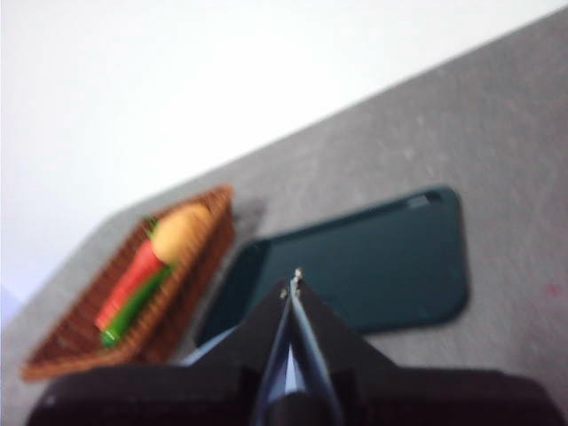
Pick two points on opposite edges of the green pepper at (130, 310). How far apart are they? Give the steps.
Real size ≈ 13.0 cm
Endpoints: (103, 345), (167, 265)
Size in pixels = √((167 - 103)² + (345 - 265)²) = 102 px
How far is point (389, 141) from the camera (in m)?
0.553
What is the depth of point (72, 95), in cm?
85.1
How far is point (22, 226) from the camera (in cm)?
111.5
